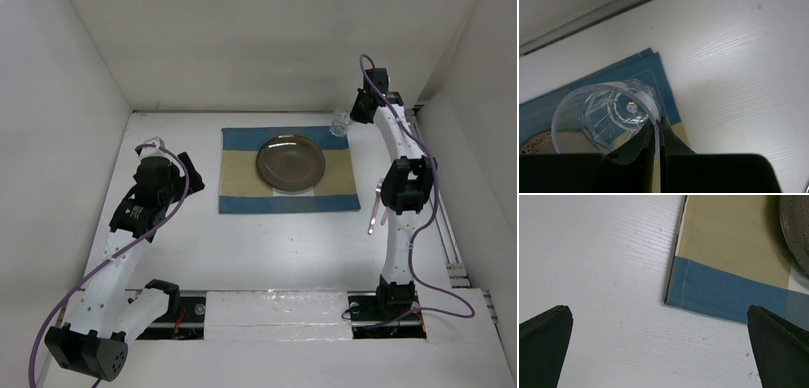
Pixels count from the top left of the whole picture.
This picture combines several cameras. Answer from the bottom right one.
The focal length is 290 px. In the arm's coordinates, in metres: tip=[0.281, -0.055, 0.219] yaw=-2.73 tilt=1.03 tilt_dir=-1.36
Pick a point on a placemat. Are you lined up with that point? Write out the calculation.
Placemat: at (736, 200)
Spot straight below the gripper: (609, 311)
Offset right in the image ≈ 0.169 m
Offset up in the image ≈ 0.151 m
Image right, in the arm's axes = (cos(yaw), sin(yaw)) = (cos(-2.73), sin(-2.73)) = (-0.916, -0.400)
Image up, in the arm's axes = (-sin(yaw), cos(yaw)) = (0.400, -0.916)
Move = offset right × image right + offset up × image up = 0.169 × (-0.916, -0.400) + 0.151 × (0.400, -0.916) = (-0.094, -0.206) m
New position = tip + move = (0.281, -0.055) + (-0.094, -0.206) = (0.187, -0.261) m
Distance to move = √((-0.094)² + (-0.206)²) = 0.226 m
Lined up (within 0.02 m)? 0.226 ≥ 0.02, so no
